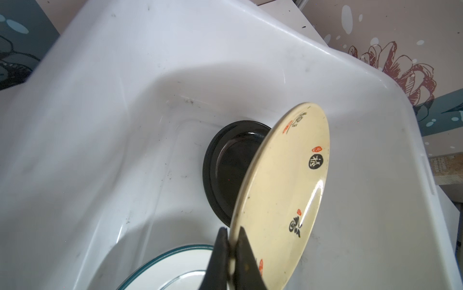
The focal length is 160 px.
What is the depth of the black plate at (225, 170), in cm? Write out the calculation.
Actual size ≈ 12.5 cm
Edges: (210, 206), (246, 120)
Size in pixels = √((246 - 210)² + (206 - 120)²) = 93 px
Distance = focal length · actual size / size in pixels = 160 · 12.5 / 93 = 21.5 cm
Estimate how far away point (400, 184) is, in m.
0.17
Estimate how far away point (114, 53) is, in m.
0.11
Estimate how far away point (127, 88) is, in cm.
13.8
